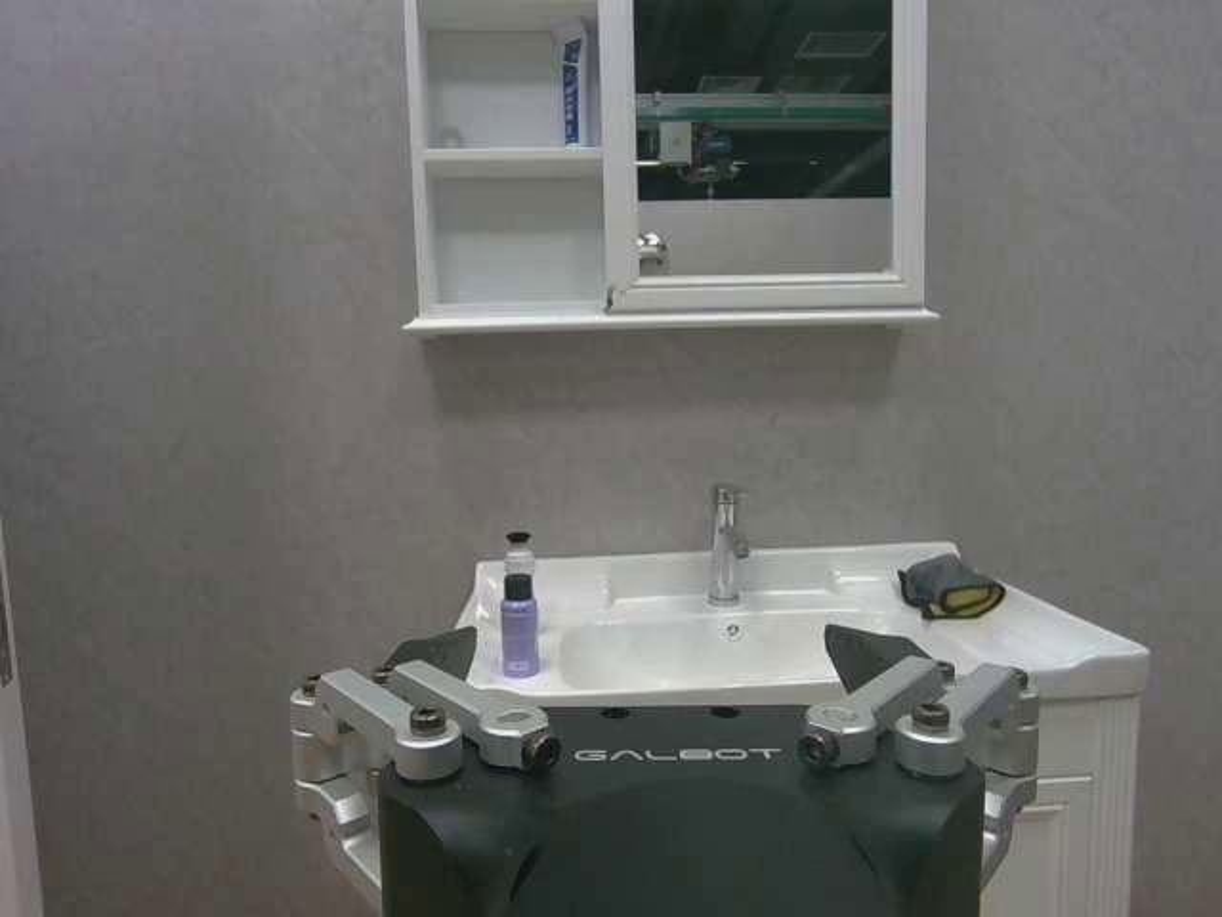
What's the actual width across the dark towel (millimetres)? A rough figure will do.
Around 148mm

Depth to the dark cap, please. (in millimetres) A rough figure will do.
Around 884mm

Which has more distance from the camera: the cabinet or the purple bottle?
The cabinet

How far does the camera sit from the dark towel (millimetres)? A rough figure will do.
Around 1085mm

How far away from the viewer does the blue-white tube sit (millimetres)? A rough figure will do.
Around 1131mm

